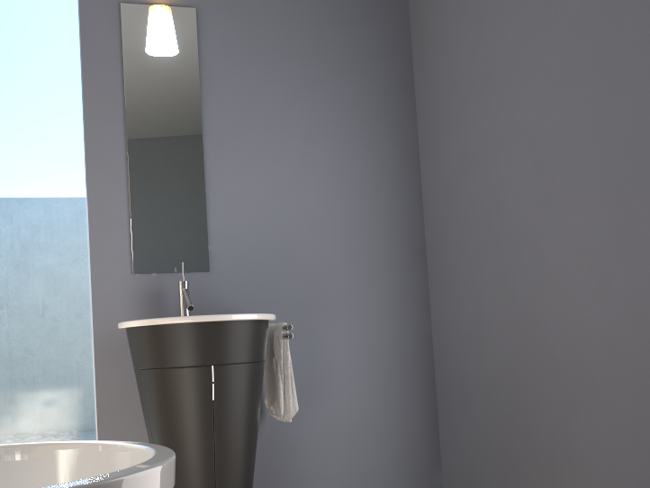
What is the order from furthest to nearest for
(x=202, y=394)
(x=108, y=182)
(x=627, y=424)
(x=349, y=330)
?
(x=349, y=330) > (x=108, y=182) > (x=202, y=394) > (x=627, y=424)

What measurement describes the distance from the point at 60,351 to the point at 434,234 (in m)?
1.89

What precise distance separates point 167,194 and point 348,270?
96 cm

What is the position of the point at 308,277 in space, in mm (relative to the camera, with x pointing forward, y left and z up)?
(3873, 82, -165)

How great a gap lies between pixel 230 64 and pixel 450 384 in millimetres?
1886

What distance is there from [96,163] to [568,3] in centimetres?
208

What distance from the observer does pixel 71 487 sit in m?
1.22

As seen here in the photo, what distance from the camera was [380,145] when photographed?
4.10 meters

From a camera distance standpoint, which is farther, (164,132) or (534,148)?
(164,132)

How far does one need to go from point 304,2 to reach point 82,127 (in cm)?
127

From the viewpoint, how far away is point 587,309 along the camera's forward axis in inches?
114

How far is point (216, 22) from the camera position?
3.90 meters

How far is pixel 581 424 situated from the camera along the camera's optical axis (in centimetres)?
294

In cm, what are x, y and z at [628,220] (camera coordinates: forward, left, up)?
(271, -101, 8)

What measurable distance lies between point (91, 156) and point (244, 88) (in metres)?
0.81

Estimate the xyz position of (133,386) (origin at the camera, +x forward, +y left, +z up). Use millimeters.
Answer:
(3527, 864, -643)

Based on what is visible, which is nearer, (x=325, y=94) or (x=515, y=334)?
(x=515, y=334)

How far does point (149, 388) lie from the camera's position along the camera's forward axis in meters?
3.03

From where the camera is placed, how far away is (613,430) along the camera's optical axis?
109 inches

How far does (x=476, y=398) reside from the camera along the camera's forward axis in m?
3.64

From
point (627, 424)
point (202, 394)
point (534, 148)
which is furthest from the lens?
point (534, 148)

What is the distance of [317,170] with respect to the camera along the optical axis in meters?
3.97

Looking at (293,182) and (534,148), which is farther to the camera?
(293,182)
